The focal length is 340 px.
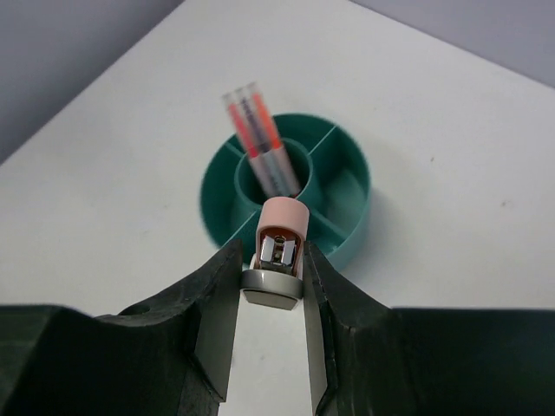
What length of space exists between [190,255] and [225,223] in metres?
0.087

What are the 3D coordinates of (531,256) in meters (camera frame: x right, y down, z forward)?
(0.225, 0.047, 0.308)

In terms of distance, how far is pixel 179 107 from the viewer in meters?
0.478

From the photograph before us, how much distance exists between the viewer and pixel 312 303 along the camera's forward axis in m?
0.081

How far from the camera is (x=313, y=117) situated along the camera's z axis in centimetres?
30.7

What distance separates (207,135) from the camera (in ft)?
1.465

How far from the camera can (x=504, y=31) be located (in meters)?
0.362

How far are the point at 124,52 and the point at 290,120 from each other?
0.454m

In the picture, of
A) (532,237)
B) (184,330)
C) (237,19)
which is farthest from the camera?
(237,19)

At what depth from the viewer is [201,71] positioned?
0.495 metres

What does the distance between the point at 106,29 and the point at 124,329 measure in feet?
2.194

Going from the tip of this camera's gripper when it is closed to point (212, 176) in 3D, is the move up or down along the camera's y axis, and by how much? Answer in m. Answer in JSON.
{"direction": "up", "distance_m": 0.046}

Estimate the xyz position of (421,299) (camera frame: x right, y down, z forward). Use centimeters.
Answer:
(12.7, 8.8, 31.5)

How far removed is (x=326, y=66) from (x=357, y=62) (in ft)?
0.132

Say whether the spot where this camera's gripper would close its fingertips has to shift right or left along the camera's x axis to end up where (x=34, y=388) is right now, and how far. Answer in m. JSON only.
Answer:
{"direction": "left", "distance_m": 0.016}

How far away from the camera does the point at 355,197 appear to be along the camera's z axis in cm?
34.8

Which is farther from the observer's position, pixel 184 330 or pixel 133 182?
pixel 133 182

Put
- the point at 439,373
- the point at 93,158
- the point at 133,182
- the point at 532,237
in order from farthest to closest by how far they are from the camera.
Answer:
the point at 93,158
the point at 133,182
the point at 532,237
the point at 439,373

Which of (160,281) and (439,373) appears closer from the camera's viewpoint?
(439,373)

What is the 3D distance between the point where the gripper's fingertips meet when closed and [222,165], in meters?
0.188

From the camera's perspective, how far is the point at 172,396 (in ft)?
0.204

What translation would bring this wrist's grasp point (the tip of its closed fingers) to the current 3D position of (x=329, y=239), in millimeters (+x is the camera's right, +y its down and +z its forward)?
(42, 9, 133)

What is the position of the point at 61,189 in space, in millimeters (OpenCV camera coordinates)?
(-312, -23, 470)

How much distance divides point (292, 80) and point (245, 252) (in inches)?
10.30

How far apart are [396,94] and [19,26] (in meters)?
0.535

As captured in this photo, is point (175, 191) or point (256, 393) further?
point (175, 191)

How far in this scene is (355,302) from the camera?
81 mm
